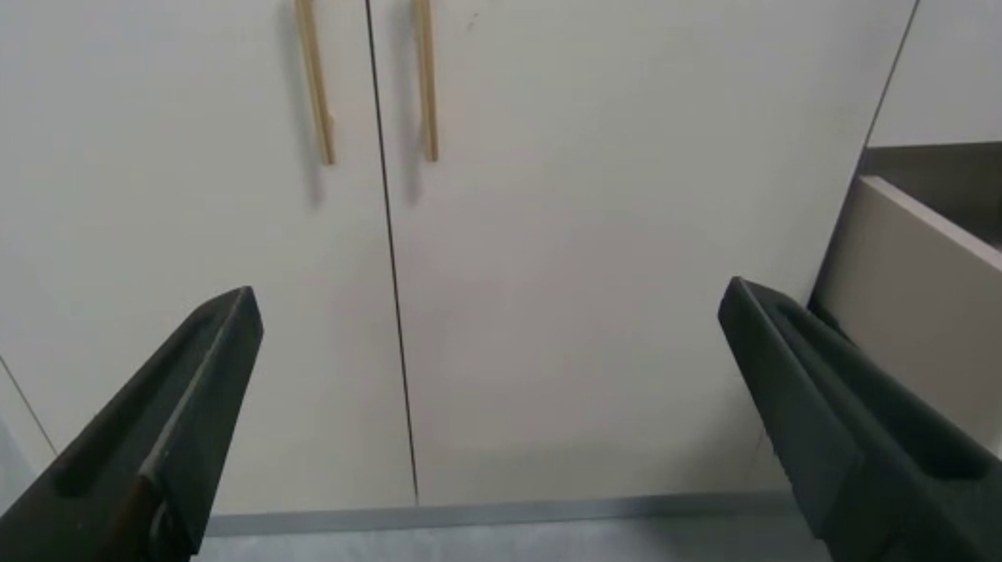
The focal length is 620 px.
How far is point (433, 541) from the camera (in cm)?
79.8
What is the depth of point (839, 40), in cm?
46.3
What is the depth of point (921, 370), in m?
0.50
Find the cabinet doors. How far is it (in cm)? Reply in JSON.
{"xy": [604, 229], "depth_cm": 54.8}
